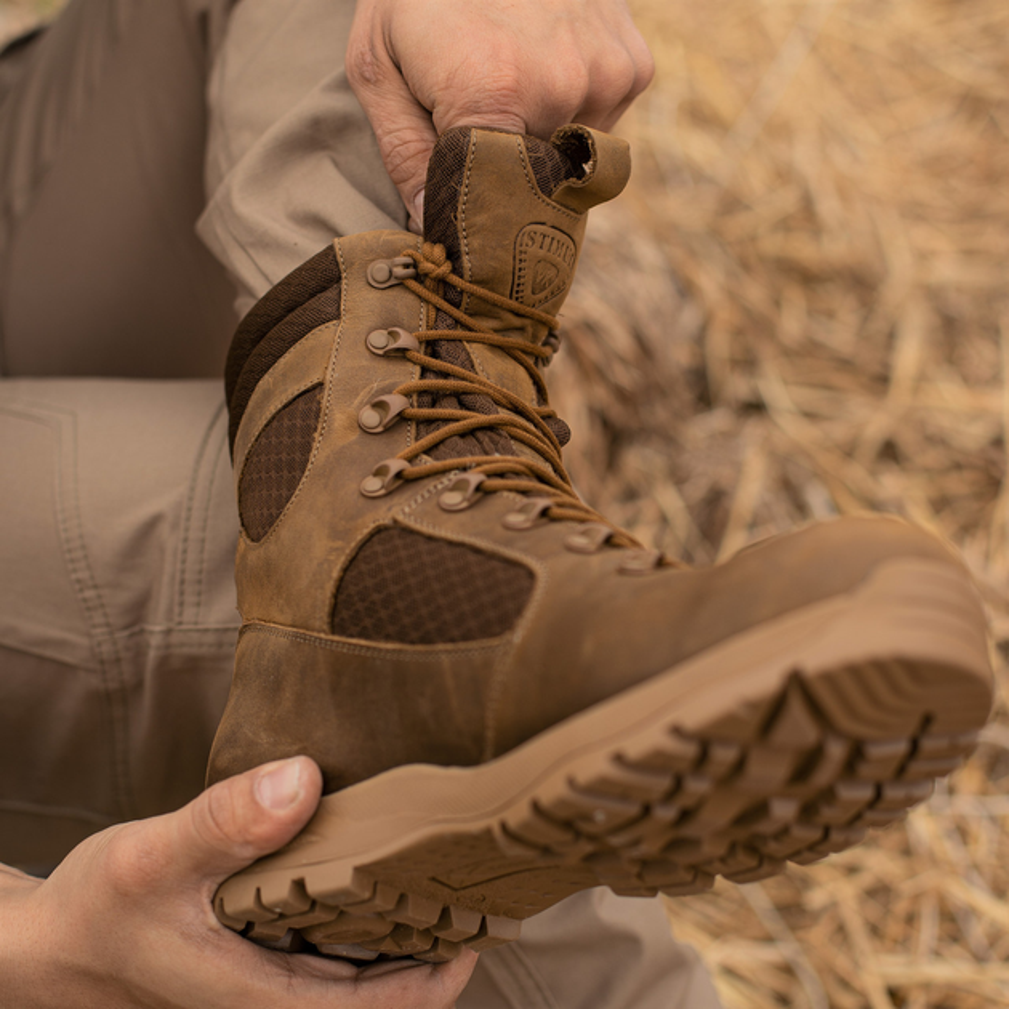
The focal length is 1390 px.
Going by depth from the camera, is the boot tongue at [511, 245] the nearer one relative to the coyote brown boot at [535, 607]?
no
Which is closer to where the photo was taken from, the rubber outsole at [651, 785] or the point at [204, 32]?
The closer one is the rubber outsole at [651, 785].
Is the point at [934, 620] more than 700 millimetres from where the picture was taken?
no
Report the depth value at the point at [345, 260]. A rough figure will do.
The point at [345, 260] sits about 55 centimetres away.
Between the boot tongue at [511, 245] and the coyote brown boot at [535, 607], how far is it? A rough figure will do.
About 16 centimetres apart.
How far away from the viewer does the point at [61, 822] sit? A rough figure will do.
66 centimetres or so.
